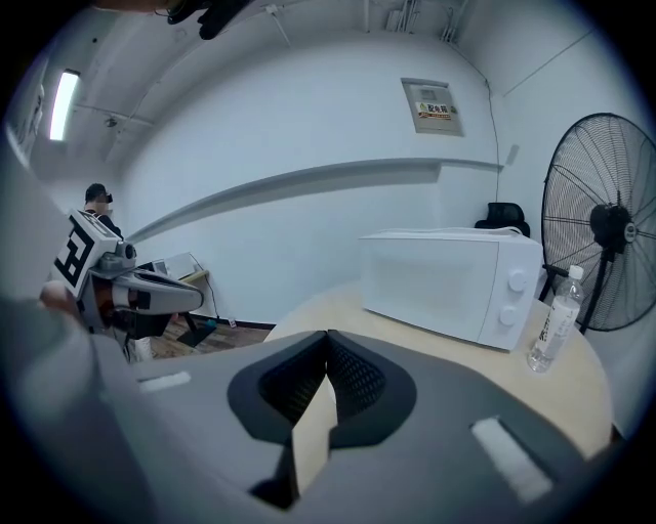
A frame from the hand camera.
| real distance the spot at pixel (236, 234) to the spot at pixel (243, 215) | 8.3in. |
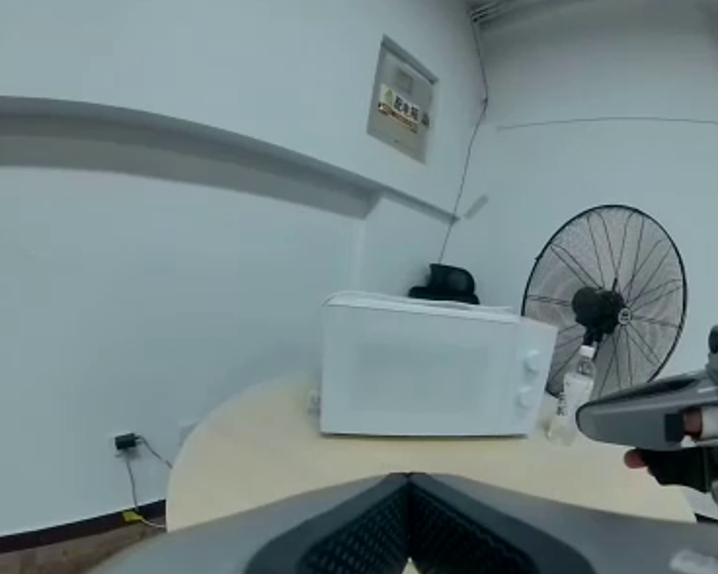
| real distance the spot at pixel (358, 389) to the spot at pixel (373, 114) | 50.8in. |
